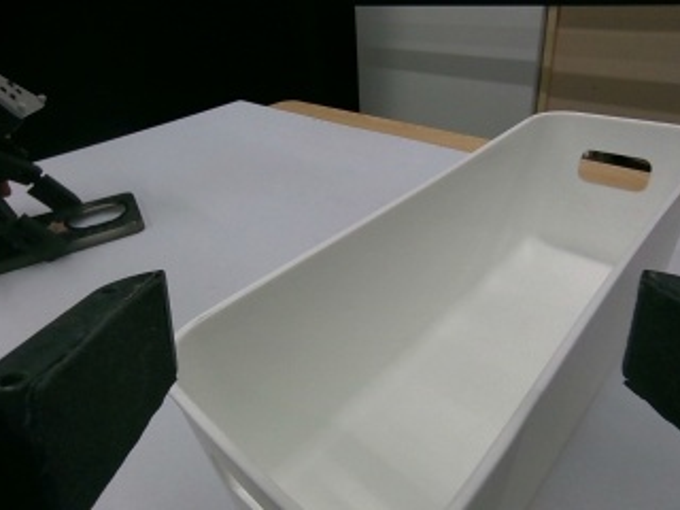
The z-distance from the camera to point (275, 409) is 18.8 centimetres.
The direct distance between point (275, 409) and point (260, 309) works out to 4.9 centimetres.
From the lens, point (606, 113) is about 134.6 centimetres away.
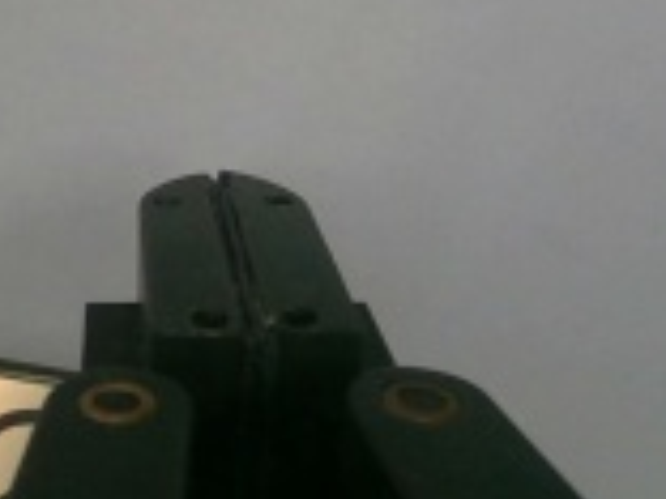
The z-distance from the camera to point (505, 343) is 12.6 centimetres.
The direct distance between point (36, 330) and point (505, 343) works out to 6.0 centimetres.
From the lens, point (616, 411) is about 12.7 centimetres away.
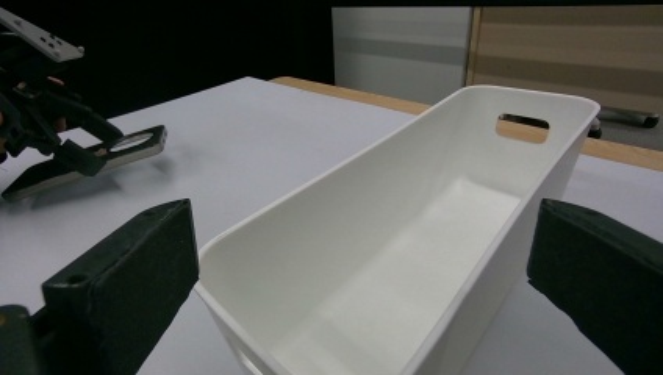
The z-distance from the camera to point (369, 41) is 172.7 centimetres.
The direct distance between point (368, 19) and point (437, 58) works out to 41.5 centimetres.
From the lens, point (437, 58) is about 152.5 centimetres away.
